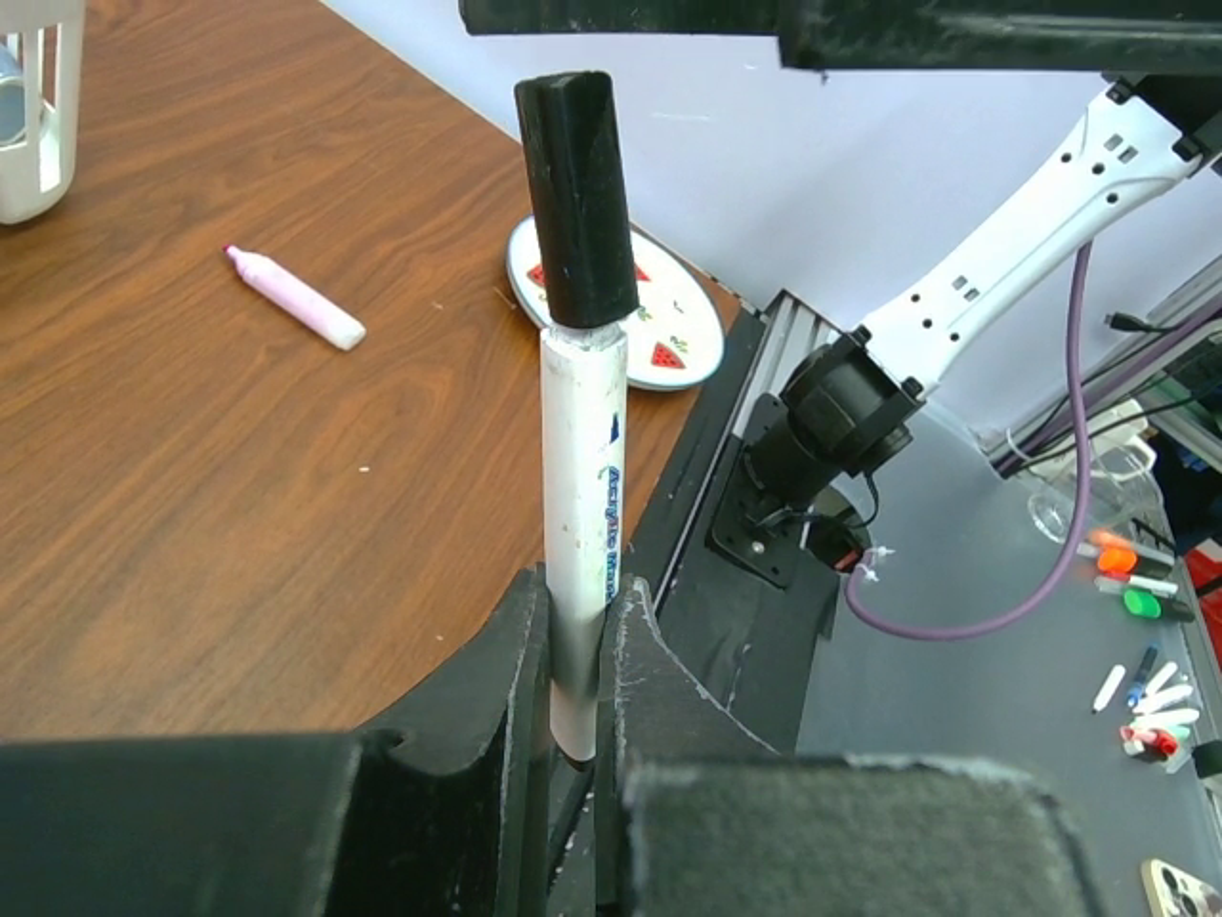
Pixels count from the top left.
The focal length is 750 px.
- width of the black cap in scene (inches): 0.5
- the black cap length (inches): 1.2
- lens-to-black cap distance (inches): 3.4
